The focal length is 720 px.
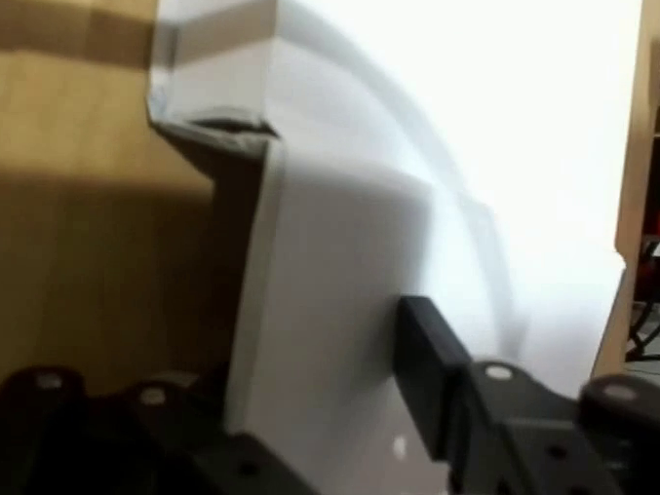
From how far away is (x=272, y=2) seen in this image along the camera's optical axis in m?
0.147

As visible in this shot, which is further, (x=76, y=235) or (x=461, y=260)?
(x=461, y=260)

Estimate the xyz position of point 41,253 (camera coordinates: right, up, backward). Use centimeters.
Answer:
(-5.5, -0.1, -13.1)

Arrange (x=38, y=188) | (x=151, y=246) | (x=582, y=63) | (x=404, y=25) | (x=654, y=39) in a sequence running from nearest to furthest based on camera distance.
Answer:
(x=38, y=188) → (x=151, y=246) → (x=404, y=25) → (x=582, y=63) → (x=654, y=39)

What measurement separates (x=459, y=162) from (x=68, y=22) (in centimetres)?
11.8

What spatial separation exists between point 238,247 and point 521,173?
0.115m

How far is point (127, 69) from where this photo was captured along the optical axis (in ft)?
0.479

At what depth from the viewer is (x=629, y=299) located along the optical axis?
457 mm

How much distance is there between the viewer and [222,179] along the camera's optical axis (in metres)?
0.171

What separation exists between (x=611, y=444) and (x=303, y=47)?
0.313ft

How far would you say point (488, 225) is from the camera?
0.217 m

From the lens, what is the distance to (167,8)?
0.151 metres

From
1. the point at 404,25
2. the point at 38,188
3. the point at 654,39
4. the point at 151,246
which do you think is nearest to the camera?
the point at 38,188

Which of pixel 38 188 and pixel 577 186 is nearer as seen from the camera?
pixel 38 188

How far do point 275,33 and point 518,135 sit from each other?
12.3cm

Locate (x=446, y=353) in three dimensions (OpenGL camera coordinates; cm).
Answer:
(2.4, -2.2, -15.3)

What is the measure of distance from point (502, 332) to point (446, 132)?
0.067 m

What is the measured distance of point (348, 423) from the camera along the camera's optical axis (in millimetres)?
168

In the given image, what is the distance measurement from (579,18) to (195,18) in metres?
0.182

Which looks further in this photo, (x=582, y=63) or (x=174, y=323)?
(x=582, y=63)

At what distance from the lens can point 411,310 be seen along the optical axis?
17.0 cm

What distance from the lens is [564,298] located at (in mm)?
268

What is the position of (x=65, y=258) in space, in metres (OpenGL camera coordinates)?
(-0.052, -0.002, -0.136)
